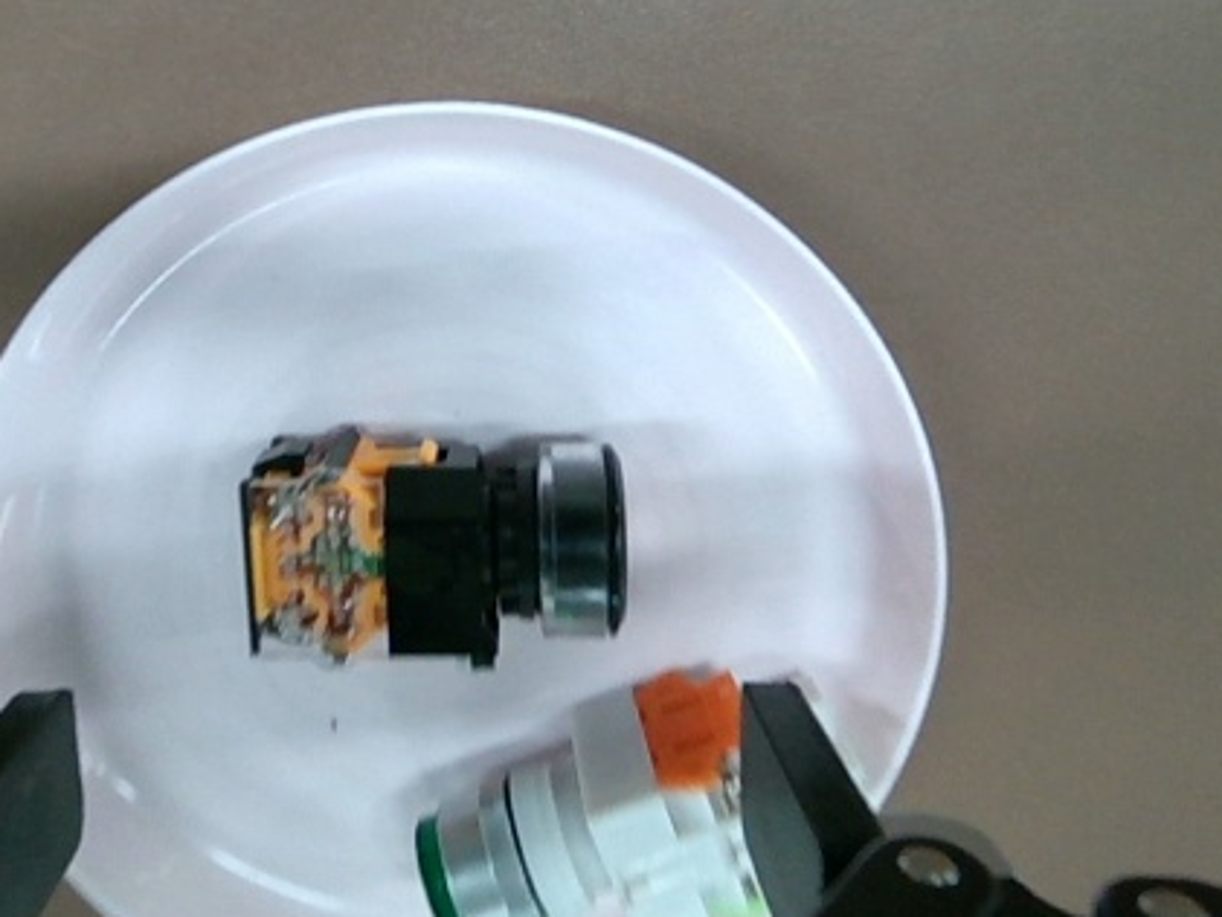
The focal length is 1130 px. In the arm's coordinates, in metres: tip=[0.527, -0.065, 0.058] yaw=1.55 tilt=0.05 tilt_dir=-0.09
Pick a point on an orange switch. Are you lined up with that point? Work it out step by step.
Orange switch: pixel (433, 549)
Spot straight below the gripper: (418, 609)
Gap right in the image ≈ 0.003 m
Gap up in the image ≈ 0.010 m
Image right, in the arm's axes = (cos(yaw), sin(yaw)) = (cos(1.55), sin(1.55)) = (0.021, 1.000)
Image up, in the arm's axes = (-sin(yaw), cos(yaw)) = (-1.000, 0.021)
Move = gap right * image right + gap up * image up = 0.003 * (0.021, 1.000) + 0.010 * (-1.000, 0.021) = (-0.010, 0.003) m
New position = tip + move = (0.527, -0.065) + (-0.010, 0.003) = (0.517, -0.062) m
Length of the move = sqrt((-0.010)^2 + 0.003^2) = 0.010 m
Lined up (within 0.02 m)? 0.010 < 0.02, so yes
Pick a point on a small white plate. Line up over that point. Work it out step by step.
Small white plate: pixel (767, 326)
Spot straight below the gripper: (418, 609)
Gap right in the image ≈ 0.066 m
Gap up in the image ≈ 0.044 m
Image right, in the arm's axes = (cos(yaw), sin(yaw)) = (cos(1.55), sin(1.55)) = (0.021, 1.000)
Image up, in the arm's axes = (-sin(yaw), cos(yaw)) = (-1.000, 0.021)
Move = gap right * image right + gap up * image up = 0.066 * (0.021, 1.000) + 0.044 * (-1.000, 0.021) = (-0.043, 0.067) m
New position = tip + move = (0.527, -0.065) + (-0.043, 0.067) = (0.484, 0.002) m
Length of the move = sqrt((-0.043)^2 + 0.067^2) = 0.080 m
Lined up before the move (within 0.02 m)? 0.080 >= 0.02, so no
